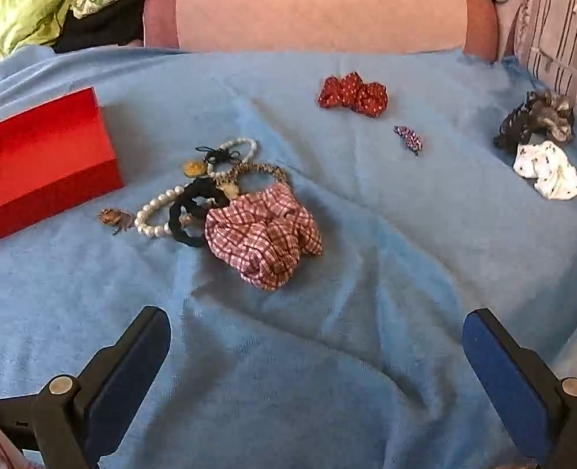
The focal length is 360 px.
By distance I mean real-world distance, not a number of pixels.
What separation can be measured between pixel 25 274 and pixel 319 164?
30.8 centimetres

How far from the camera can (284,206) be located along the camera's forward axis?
10.62 inches

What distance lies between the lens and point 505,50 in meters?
0.629

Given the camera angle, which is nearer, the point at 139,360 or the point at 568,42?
the point at 139,360

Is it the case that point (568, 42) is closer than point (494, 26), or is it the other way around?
point (568, 42)

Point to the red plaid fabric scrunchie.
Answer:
(266, 240)

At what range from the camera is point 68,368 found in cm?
20.0

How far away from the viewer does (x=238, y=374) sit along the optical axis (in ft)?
0.672

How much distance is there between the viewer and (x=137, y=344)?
0.287ft

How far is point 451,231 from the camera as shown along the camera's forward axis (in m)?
0.288

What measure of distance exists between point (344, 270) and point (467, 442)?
15.0 cm

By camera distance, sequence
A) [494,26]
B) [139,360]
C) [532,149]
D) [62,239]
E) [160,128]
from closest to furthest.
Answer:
[139,360] → [62,239] → [532,149] → [160,128] → [494,26]

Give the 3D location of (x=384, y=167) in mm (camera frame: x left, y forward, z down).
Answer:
(-101, 358, -70)

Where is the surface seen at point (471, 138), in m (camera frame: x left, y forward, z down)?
(-0.233, 0.398, -0.121)

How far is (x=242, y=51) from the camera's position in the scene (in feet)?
2.172

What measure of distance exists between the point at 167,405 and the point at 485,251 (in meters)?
0.269

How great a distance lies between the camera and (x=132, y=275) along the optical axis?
255 mm

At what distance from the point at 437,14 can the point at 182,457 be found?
0.826 m
